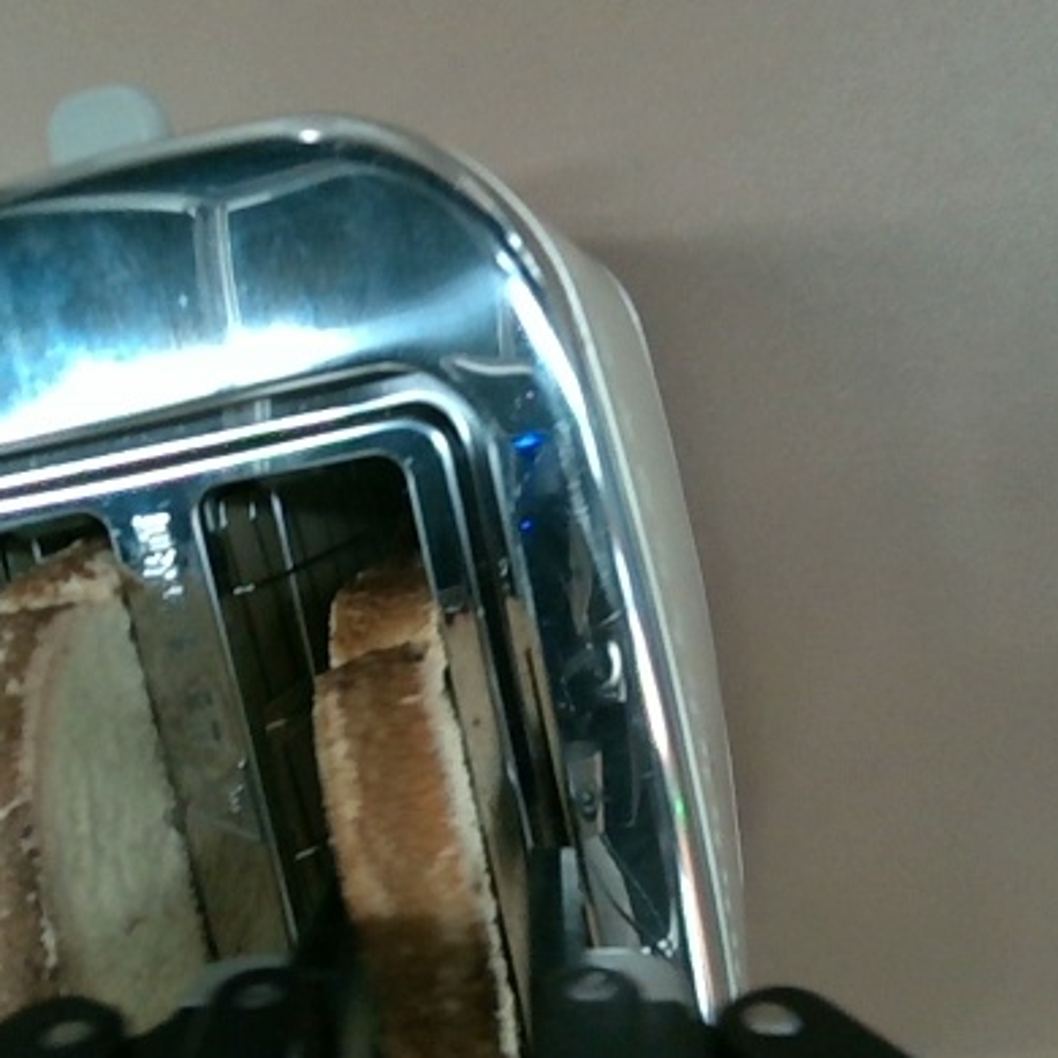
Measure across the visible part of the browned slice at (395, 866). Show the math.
Real span ≈ 1.9 cm
Edges: (340, 878), (483, 849)
Span in pixels = √((483 - 340)² + (878 - 849)²) = 146 px
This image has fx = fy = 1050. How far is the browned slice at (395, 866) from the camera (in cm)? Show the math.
Distance from the camera = focal length × real span / span in pixels = 1050 × 1.9 / 146 = 13.7 cm
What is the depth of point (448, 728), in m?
0.142
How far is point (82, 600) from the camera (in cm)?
16.4
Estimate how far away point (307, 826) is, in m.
0.185
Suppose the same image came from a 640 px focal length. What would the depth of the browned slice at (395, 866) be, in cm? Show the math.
Distance from the camera = focal length × real span / span in pixels = 640 × 1.9 / 146 = 8.3 cm
